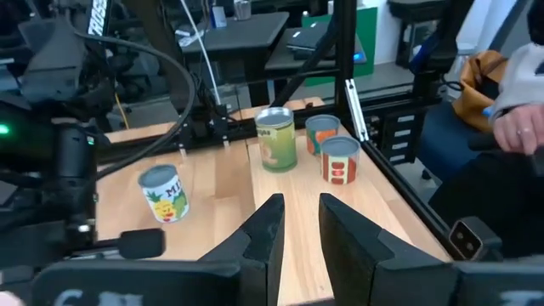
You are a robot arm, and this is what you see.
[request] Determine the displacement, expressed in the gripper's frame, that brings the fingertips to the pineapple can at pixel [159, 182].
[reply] Left by 20.2 centimetres, down by 14.2 centimetres, forward by 31.6 centimetres.
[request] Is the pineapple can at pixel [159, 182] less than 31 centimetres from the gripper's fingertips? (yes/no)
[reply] No.
